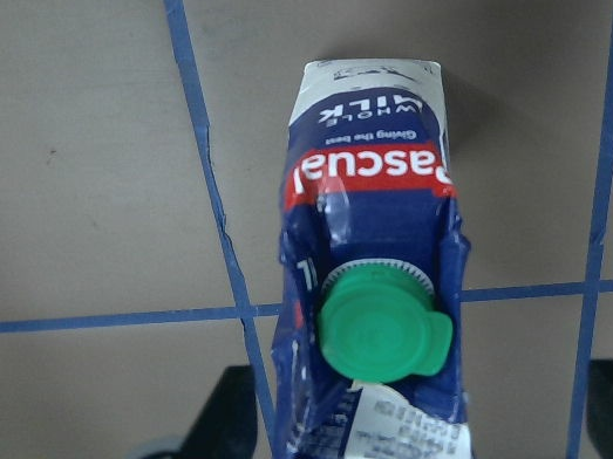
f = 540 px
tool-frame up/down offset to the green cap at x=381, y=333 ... Up: 2.1 centimetres.
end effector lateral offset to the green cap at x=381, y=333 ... Left: 1.1 centimetres.
